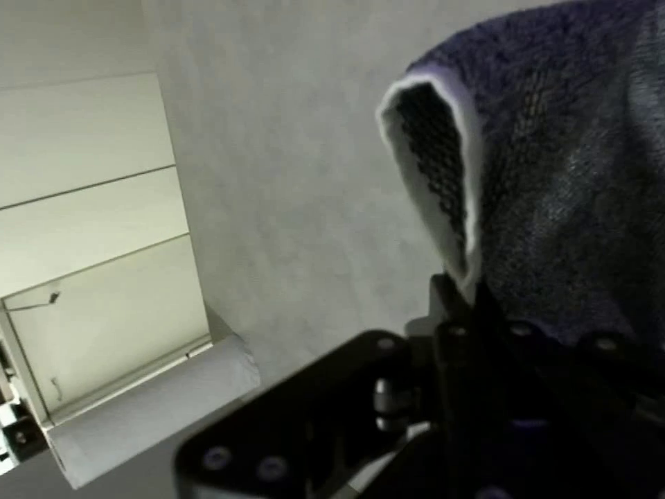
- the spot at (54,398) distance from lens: 86.1 inches
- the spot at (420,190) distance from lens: 5.8 inches
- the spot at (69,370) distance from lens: 86.3 inches
